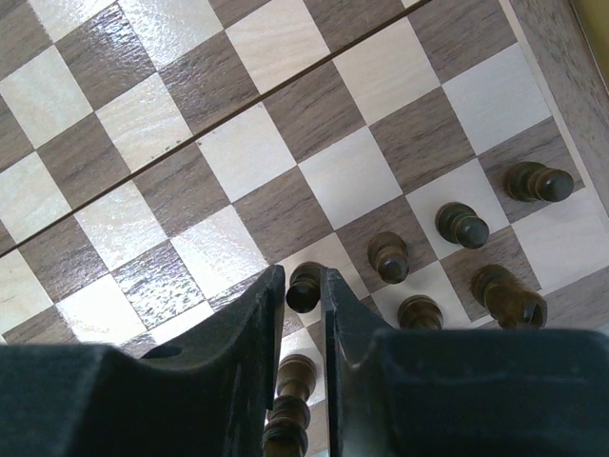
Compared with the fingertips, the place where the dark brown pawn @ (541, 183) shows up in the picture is higher.
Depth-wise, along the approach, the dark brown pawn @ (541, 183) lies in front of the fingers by 15 mm.
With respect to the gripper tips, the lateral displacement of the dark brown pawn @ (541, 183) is 78 mm right.
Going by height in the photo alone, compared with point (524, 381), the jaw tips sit higher.
